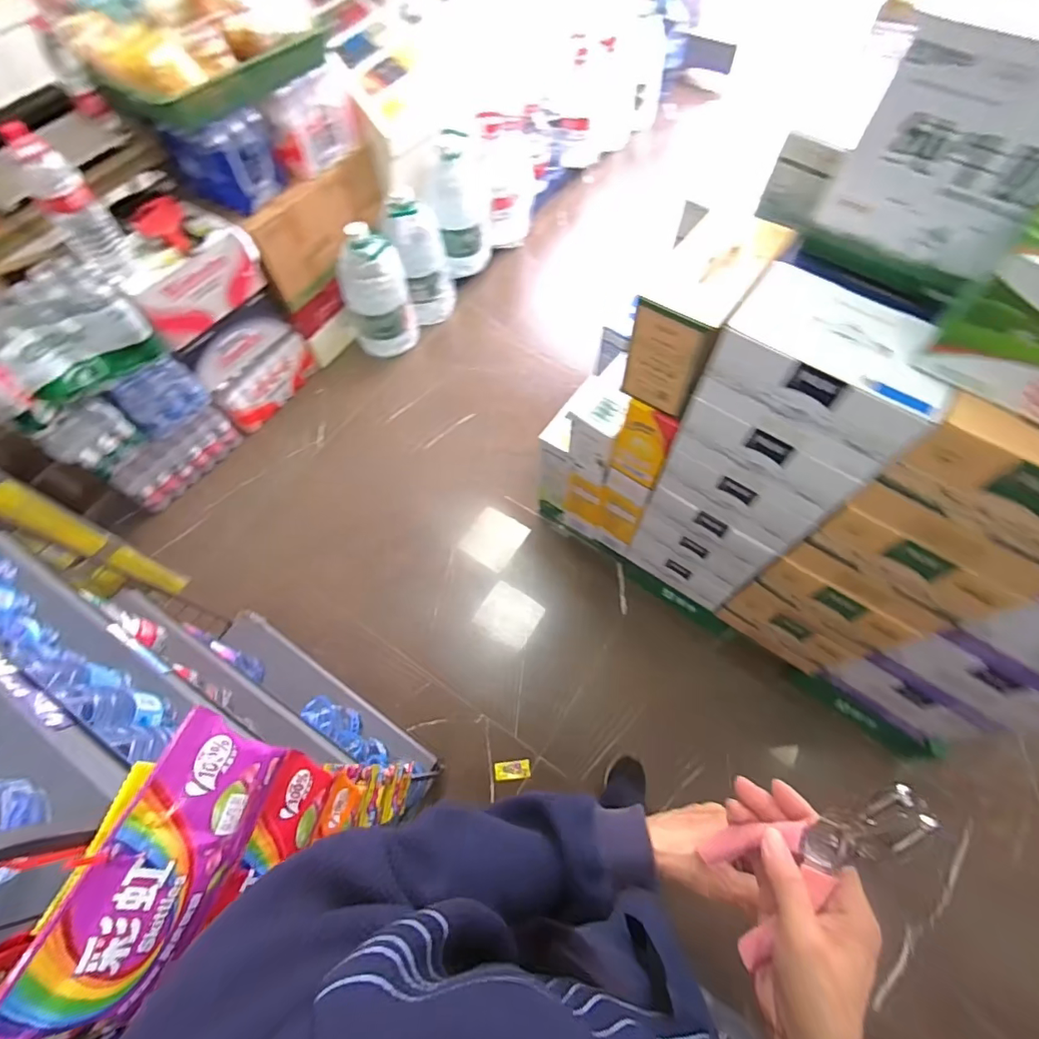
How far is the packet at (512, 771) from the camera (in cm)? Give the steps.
Endpoints: (492, 774), (531, 768)
True size ~ 10.3 cm
Size in pixels = sqrt((531 - 492)**2 + (774 - 768)**2) = 39 px
Focal length ~ 500 px
Distance = focal length * true size / size in pixels = 500 * 10.3 / 39 = 132.1 cm
